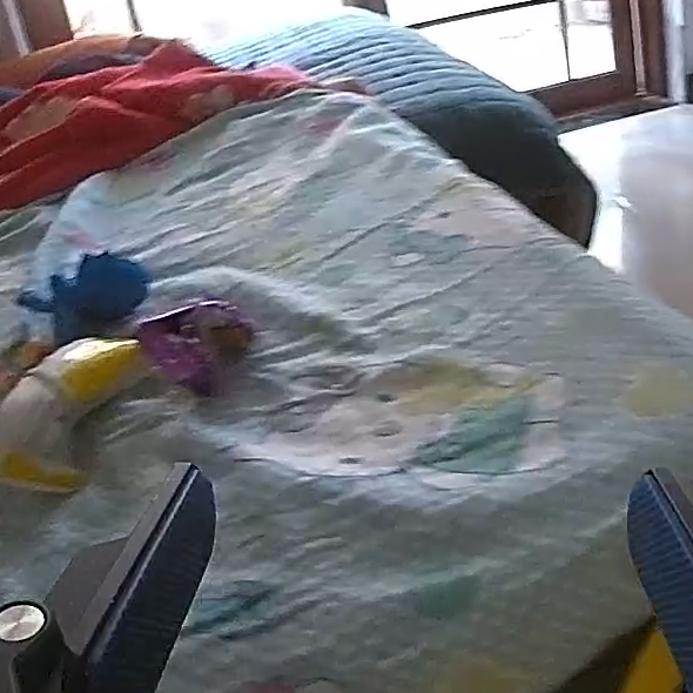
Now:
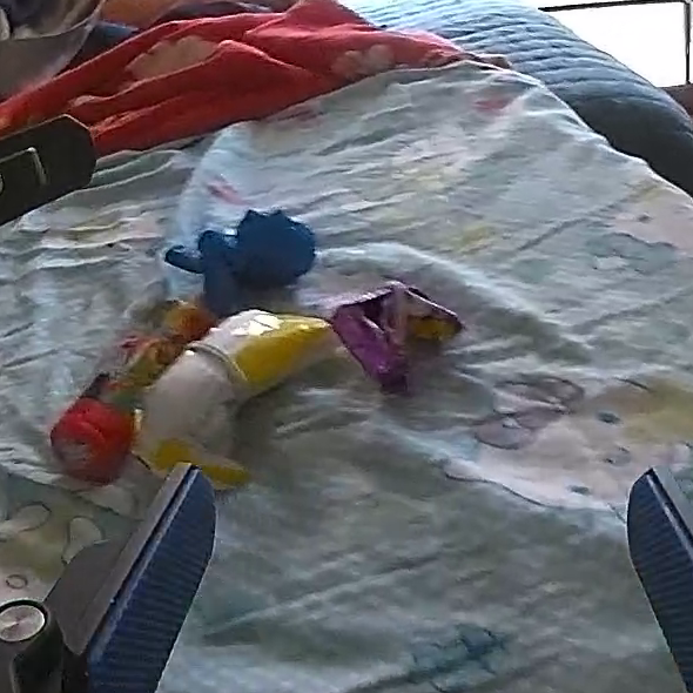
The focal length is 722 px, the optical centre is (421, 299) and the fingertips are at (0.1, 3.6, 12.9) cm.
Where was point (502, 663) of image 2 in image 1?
[269, 610]
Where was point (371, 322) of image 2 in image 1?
[173, 336]
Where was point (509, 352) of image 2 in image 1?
[304, 350]
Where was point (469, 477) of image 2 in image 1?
[249, 457]
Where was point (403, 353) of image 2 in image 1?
[210, 361]
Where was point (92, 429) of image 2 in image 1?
out of view
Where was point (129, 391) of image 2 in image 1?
out of view
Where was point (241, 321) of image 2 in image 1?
[72, 348]
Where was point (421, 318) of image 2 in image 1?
[221, 328]
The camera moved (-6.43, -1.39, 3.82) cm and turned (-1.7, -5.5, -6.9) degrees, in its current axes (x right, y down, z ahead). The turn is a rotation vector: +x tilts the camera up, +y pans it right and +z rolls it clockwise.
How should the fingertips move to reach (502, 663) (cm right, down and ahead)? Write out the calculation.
Match in image 1: (269, 610)
Lens distortion: too large to triangulate
Estimated depth ≈ 19.0 cm
Right of the camera ≈ 2.3 cm
Down from the camera ≈ 10.6 cm
From the fingertips = (right, down, depth) − fingertips = (2.3, 10.6, 19.0) − (0.1, 3.6, 12.9) = (2.2, 7.0, 6.1) cm
Would the fingertips close on that exact spot? no
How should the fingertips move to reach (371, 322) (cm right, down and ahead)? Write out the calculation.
Match in image 1: (173, 336)
Lens distortion: too large to triangulate
Estimated depth ≈ 28.7 cm
Right of the camera = (x − centre x) × depth ÷ focal length = (371 − 421) × 28.7 ÷ 722 = -2.0 cm
Down from the camera = (y − centre y) × depth ÷ focal length = (322 − 299) × 28.7 ÷ 722 = 0.9 cm
From the fingertips = (right, down, depth) − fingertips = (-2.0, 0.9, 28.7) − (0.1, 3.6, 12.9) = (-2.1, -2.7, 15.8) cm
Would the fingertips close on that exact spot? no
